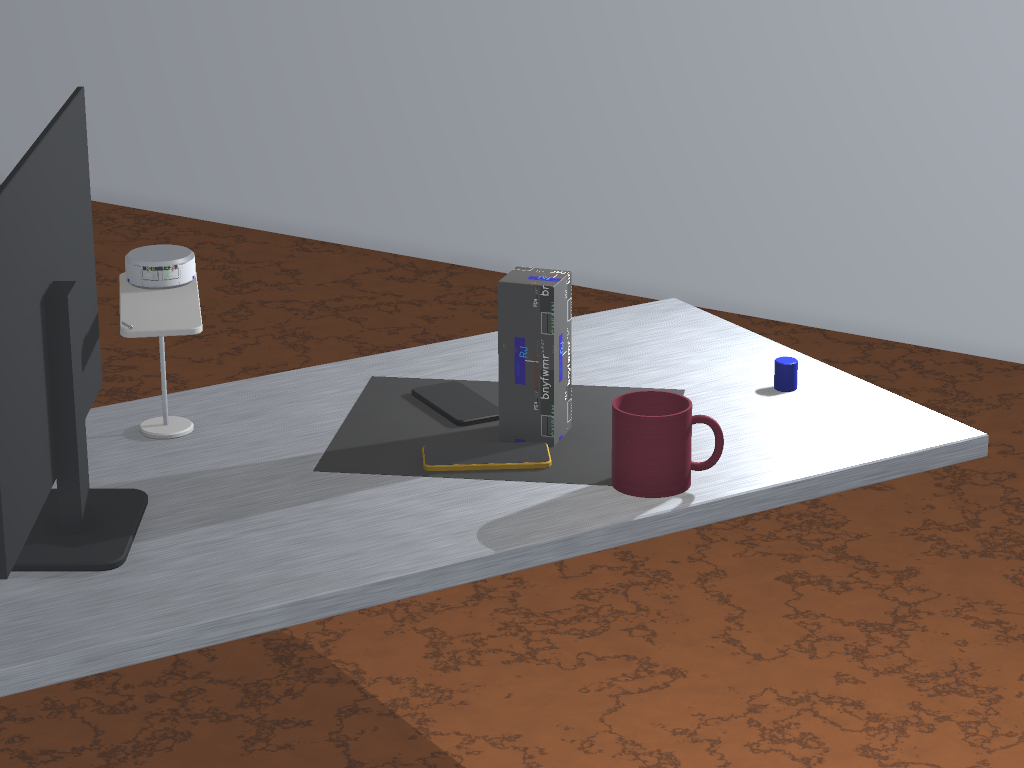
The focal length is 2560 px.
Hey, which is nearer the camera, point (803, 119) or the mug @ (656, 443)?
Answer:
the mug @ (656, 443)
From the camera, how far is the can @ (160, 267) in m? Roughly is fine.
Answer:
3.1m
distance from camera to the phone @ (457, 403) in m? Roughly is fine.
Answer:
3.2m
Is point (241, 297) nearer the camera than the cylinder @ (785, 374), or is it the reverse?
Answer:
the cylinder @ (785, 374)
Next: point (841, 97) or point (178, 329), which is closer to the camera?
Answer:
point (178, 329)
Is point (358, 439) at a shallower depth than point (715, 291)? Reply YES or NO.
Answer:
YES
